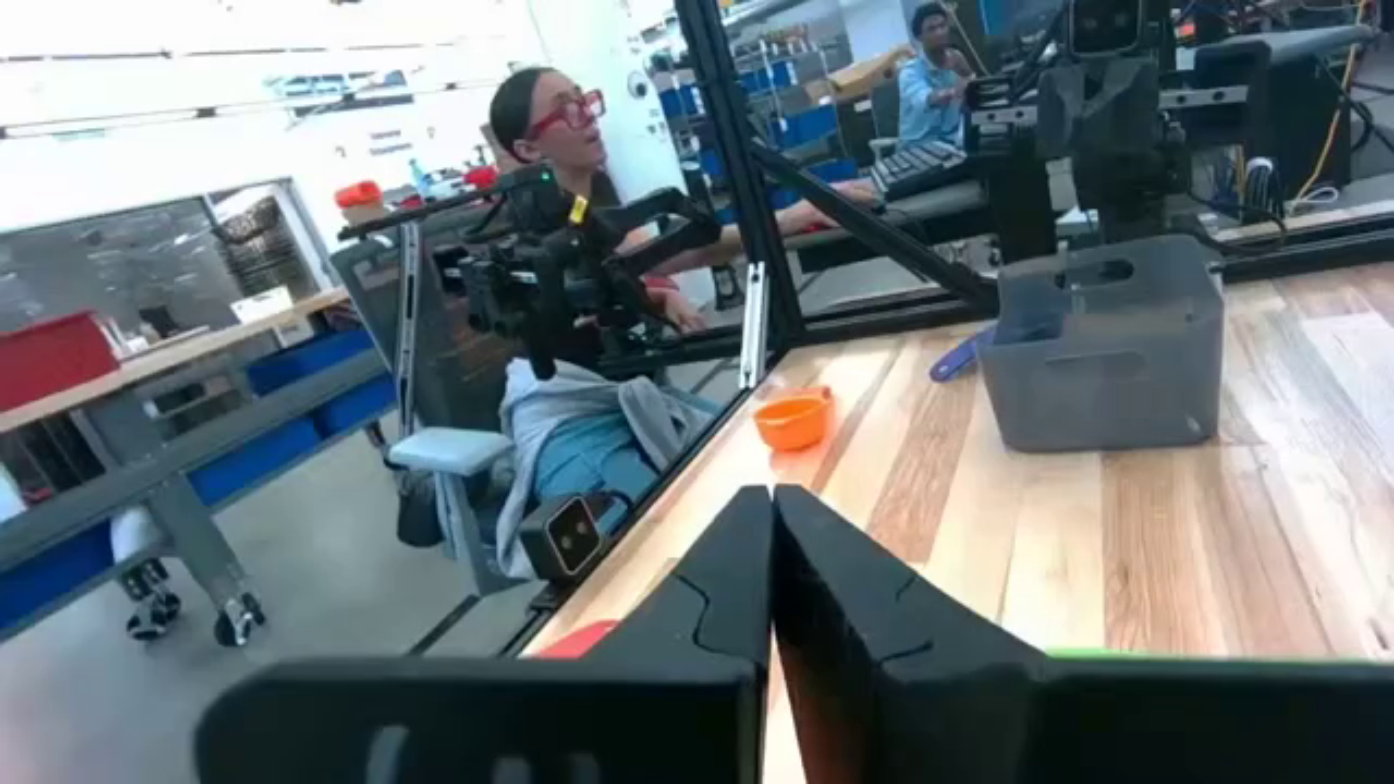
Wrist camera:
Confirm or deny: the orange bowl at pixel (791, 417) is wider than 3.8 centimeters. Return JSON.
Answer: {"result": true}
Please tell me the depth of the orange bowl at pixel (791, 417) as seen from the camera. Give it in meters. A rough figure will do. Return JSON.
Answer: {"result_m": 0.57}
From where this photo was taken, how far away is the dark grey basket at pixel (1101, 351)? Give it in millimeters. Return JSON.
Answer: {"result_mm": 418}
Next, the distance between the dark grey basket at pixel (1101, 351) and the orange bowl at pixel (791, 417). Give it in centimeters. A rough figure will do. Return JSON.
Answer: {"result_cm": 23}
